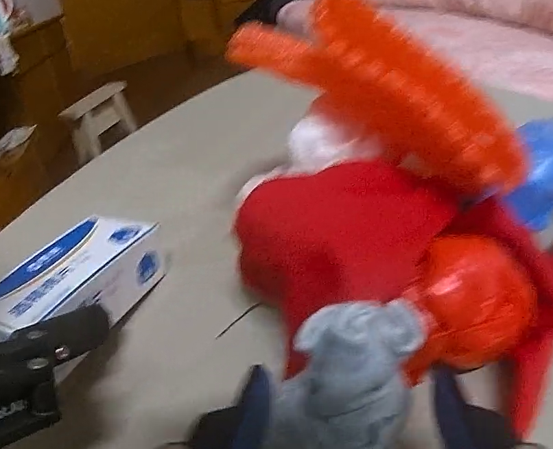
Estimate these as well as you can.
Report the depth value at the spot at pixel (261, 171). 31.3 centimeters.
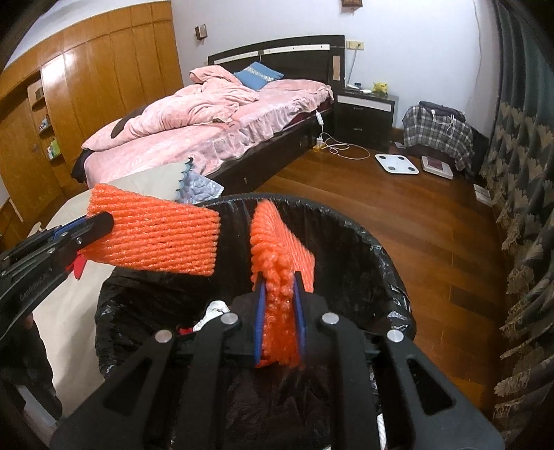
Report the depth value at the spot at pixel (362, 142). 159.6 centimeters.
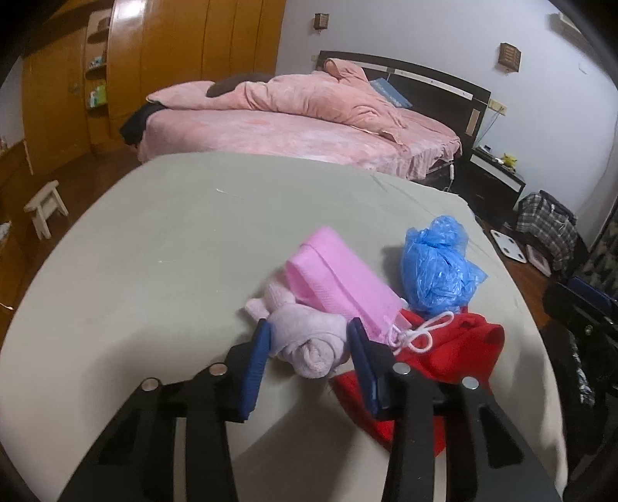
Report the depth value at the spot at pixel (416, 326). 14.7 centimeters.
